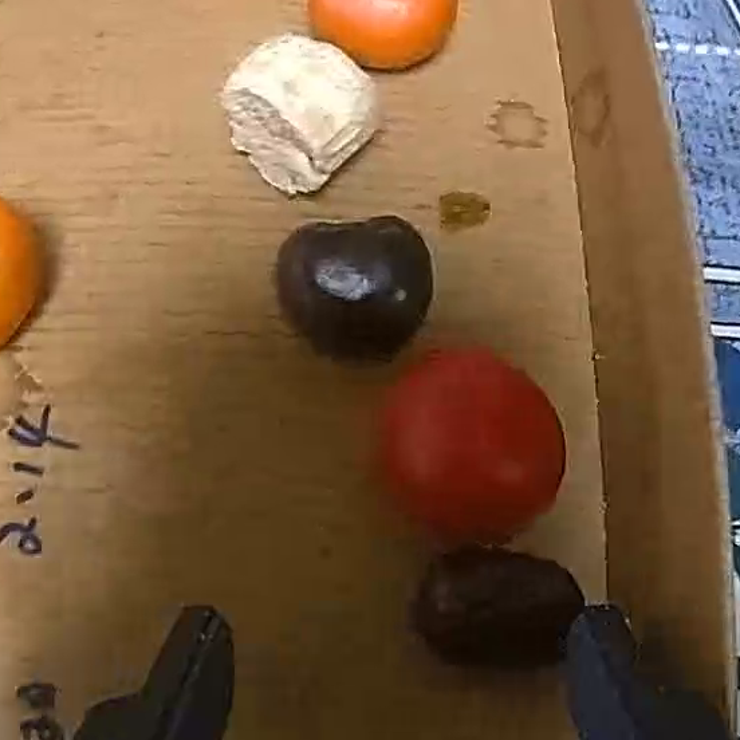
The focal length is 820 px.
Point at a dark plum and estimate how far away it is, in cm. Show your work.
Location: (353, 287)
Edges: (275, 294), (433, 286)
Size in pixels = √((433 − 275)² + (294 − 286)²) = 158 px
Physical size ≈ 2.7 cm
Distance = focal length × physical size ÷ size in pixels = 820 × 2.7 ÷ 158 = 14.0 cm
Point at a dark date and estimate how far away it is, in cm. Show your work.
Location: (494, 606)
Edges: (481, 668), (510, 550)
Size in pixels = √((510 − 481)² + (668 − 550)²) = 122 px
Physical size ≈ 2.0 cm
Distance = focal length × physical size ÷ size in pixels = 820 × 2.0 ÷ 122 = 13.4 cm
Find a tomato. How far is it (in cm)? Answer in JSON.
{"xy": [472, 441], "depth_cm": 12.3}
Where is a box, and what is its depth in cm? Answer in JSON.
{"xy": [641, 204], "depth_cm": 14.3}
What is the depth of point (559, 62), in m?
0.185
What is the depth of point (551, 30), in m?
0.189
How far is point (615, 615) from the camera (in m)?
0.109
